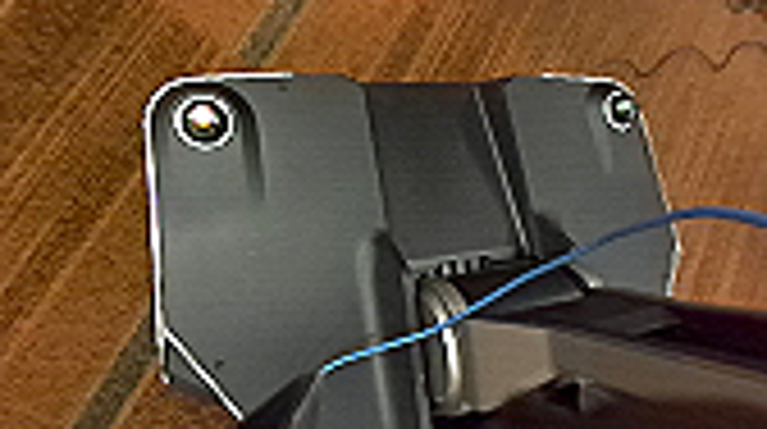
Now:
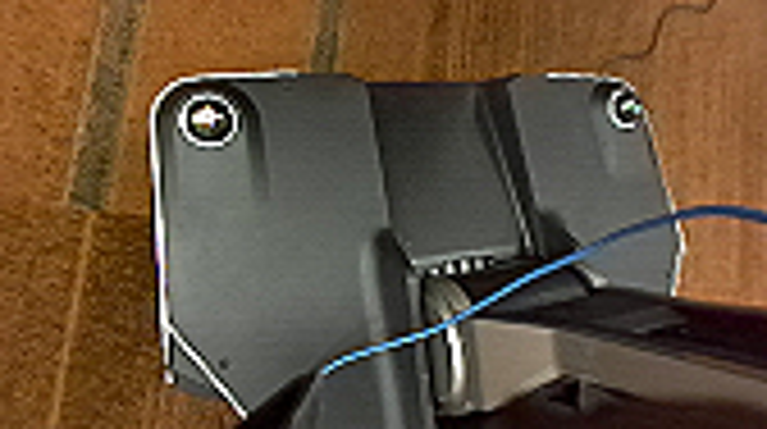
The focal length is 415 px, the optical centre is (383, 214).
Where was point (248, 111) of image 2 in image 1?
moved
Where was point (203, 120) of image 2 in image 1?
moved
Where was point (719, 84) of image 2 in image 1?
[747, 232]
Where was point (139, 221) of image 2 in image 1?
hidden
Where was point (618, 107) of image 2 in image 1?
moved
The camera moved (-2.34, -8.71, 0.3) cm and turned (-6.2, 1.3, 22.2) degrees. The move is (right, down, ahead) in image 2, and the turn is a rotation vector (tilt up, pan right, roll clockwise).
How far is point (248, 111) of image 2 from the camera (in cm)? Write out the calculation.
In image 1: it moved, so can't triangulate
Depth ≈ 42.2 cm
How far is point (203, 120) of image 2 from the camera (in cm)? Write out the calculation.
In image 1: it moved, so can't triangulate
Depth ≈ 40.6 cm
